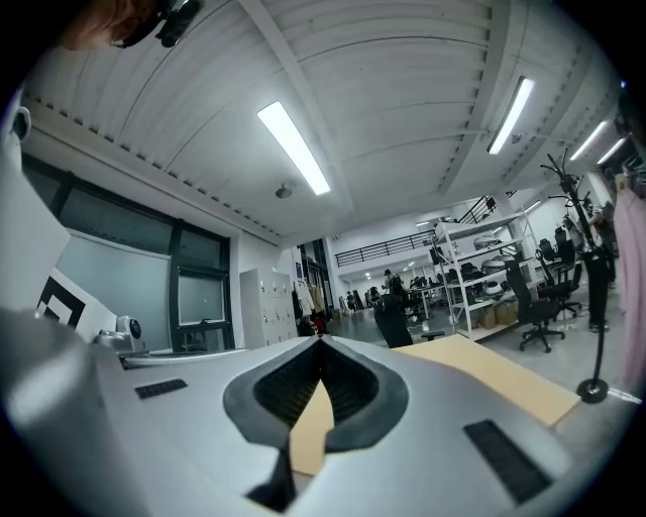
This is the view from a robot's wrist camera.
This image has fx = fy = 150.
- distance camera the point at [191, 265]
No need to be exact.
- 180cm
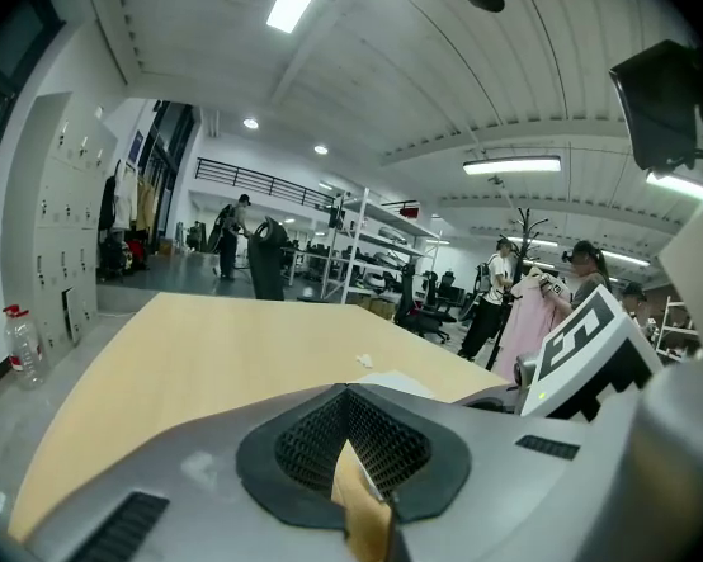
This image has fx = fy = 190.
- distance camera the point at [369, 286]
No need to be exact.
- 279cm
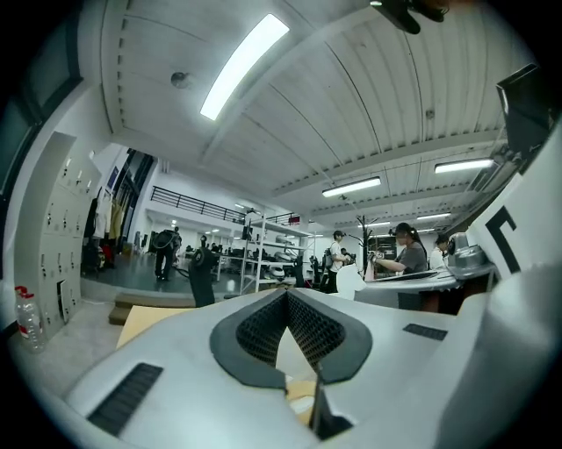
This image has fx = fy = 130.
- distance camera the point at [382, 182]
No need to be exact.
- 247cm
